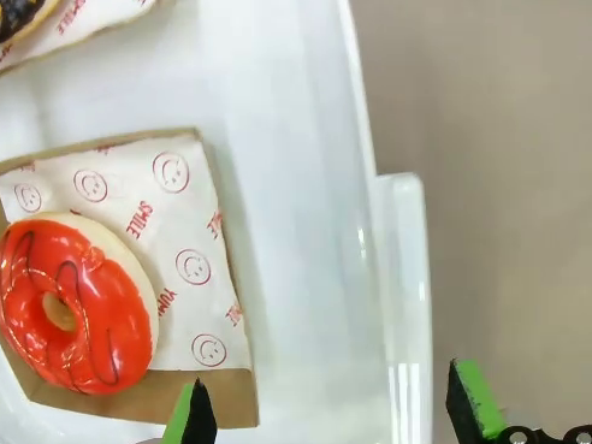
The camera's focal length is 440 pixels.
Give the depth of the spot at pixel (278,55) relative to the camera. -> I'd estimate 0.158 m.
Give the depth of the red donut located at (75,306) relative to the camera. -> I'd estimate 0.166 m.
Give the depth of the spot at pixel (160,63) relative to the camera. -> I'd estimate 0.165 m.
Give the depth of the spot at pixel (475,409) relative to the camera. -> I'd estimate 0.105 m.
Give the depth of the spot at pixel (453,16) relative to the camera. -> I'd estimate 0.152 m.
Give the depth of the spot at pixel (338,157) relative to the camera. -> I'd estimate 0.165 m.
